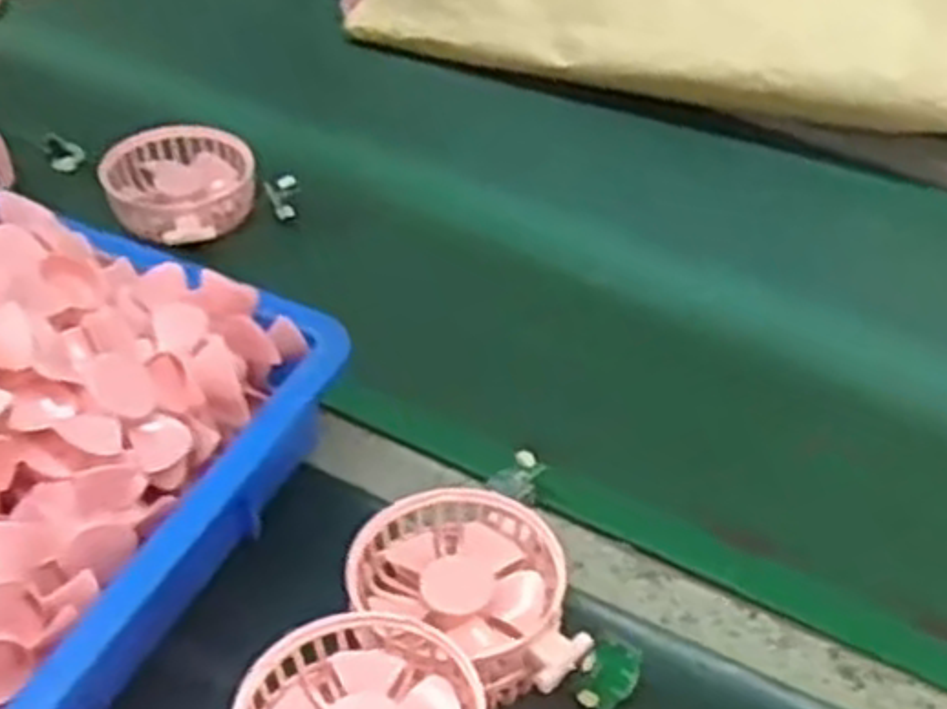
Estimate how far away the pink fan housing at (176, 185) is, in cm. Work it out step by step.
Endpoints: (96, 177), (257, 177)
Physical size ~ 9.9 cm
Apparent size = 257 - 96 = 161 px
Focal length ~ 1240 px
Depth = focal length * physical size / apparent size = 1240 * 9.9 / 161 = 76.2 cm
